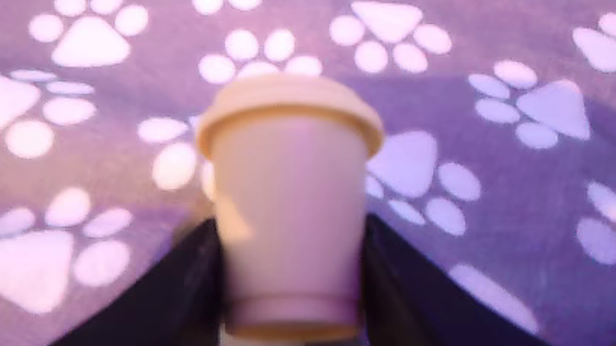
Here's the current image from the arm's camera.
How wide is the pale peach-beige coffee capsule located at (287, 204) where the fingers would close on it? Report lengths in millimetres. Around 26 millimetres
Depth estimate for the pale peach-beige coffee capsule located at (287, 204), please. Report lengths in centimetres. Around 11.3 centimetres
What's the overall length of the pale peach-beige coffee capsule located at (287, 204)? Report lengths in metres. Around 0.044 metres
